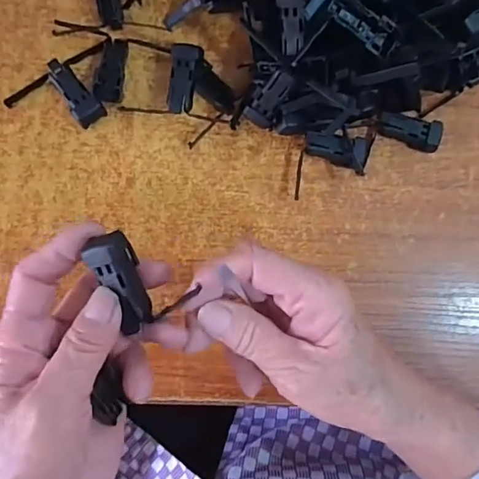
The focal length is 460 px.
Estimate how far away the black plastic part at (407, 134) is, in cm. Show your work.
Opposite edges: (377, 126), (441, 138)
True size ≈ 4.8 cm
Apparent size = √((441 - 377)² + (138 - 126)²) = 65 px
Depth = focal length · true size / apparent size = 460 · 4.8 / 65 = 34.0 cm
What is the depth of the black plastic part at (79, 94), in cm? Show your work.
Opposite edges: (47, 63), (97, 120)
True size ≈ 5.3 cm
Apparent size = √((97 - 47)² + (120 - 63)²) = 76 px
Depth = focal length · true size / apparent size = 460 · 5.3 / 76 = 32.1 cm
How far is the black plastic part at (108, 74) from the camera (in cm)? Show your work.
Opposite edges: (116, 39), (108, 102)
True size ≈ 4.5 cm
Apparent size = √((116 - 108)² + (102 - 39)²) = 64 px
Depth = focal length · true size / apparent size = 460 · 4.5 / 64 = 32.3 cm
